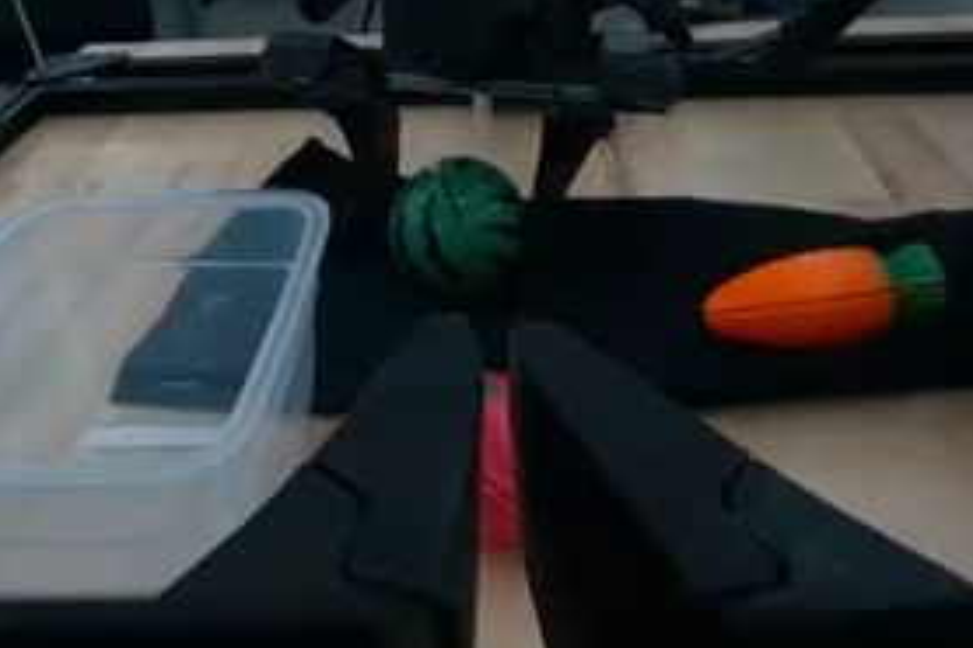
Looking at the picture, what's the actual width of the carrot? Answer: 3.8 cm
